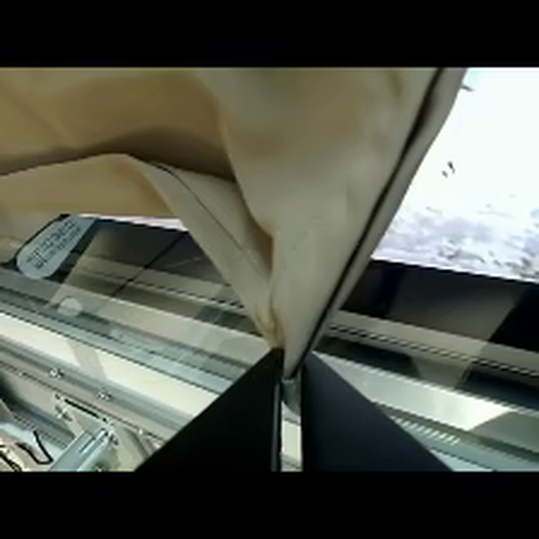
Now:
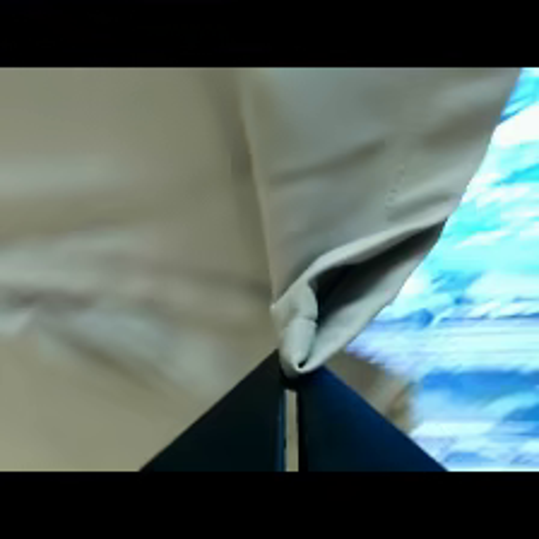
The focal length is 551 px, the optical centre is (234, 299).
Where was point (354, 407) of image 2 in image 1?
on the gripper
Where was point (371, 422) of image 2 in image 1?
on the gripper
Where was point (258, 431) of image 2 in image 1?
on the gripper
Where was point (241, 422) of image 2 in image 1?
on the gripper
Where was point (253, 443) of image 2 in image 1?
on the gripper
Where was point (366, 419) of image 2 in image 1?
on the gripper
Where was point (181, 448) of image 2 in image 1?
on the gripper
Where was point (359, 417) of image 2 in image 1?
on the gripper
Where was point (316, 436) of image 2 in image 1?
on the gripper
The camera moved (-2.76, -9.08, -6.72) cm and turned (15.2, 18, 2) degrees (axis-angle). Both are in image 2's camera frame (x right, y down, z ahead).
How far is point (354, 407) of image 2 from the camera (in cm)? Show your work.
Same point in image 1: it moves with the camera, so can't triangulate
Depth by eye ≈ 12.7 cm
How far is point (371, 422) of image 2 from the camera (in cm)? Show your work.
Same point in image 1: it moves with the camera, so can't triangulate
Depth by eye ≈ 11.8 cm
